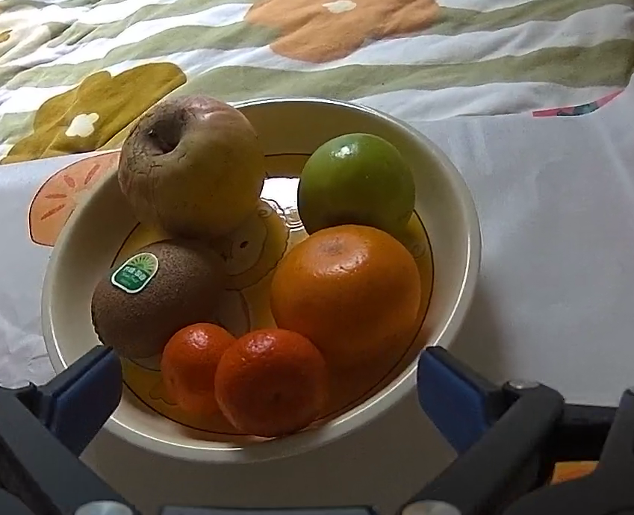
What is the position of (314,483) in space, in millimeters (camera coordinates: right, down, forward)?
(0, 90, 209)

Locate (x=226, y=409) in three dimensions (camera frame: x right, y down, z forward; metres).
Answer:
(-0.032, 0.055, 0.193)

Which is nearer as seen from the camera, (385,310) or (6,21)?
(385,310)

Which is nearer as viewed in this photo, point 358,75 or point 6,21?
point 358,75

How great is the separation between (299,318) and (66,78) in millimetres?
813

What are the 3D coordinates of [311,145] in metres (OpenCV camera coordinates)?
(-0.003, -0.062, 0.308)

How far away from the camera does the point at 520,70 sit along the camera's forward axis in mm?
626

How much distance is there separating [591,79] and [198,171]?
55.0cm

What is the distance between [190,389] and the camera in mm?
208

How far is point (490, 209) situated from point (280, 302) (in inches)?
5.08

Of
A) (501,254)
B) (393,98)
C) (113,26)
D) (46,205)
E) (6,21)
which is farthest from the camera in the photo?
(6,21)

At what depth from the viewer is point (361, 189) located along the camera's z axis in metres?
0.236

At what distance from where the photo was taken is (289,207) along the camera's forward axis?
29.5cm

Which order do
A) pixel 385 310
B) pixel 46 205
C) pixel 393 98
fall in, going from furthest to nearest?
pixel 393 98, pixel 46 205, pixel 385 310

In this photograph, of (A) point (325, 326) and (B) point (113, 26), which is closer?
(A) point (325, 326)

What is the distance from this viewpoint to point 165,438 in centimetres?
19.3

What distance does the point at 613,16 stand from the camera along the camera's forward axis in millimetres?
621

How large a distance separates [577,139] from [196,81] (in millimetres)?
547

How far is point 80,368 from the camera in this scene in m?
0.112

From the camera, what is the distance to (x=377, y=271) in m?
0.204

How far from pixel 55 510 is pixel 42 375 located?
0.749 ft

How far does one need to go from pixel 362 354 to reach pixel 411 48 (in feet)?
1.961

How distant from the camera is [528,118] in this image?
0.320 meters
